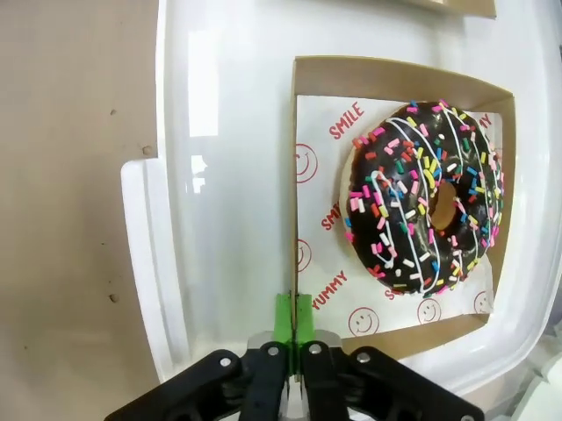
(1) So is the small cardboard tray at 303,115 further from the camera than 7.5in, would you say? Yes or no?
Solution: no
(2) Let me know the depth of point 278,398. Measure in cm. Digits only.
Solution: 8.1
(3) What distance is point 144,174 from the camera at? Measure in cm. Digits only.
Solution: 11.2
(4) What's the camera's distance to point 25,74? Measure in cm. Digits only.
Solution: 11.4
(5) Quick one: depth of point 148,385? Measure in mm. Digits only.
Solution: 164
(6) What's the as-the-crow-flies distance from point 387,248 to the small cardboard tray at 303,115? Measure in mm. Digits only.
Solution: 69
